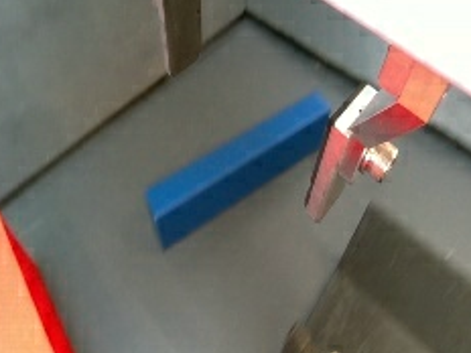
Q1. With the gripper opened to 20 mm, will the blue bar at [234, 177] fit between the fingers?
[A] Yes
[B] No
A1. [B]

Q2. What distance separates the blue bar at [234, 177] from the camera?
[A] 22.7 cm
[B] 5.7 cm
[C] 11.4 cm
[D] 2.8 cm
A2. [A]

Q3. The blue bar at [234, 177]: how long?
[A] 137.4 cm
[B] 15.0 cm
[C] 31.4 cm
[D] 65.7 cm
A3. [B]

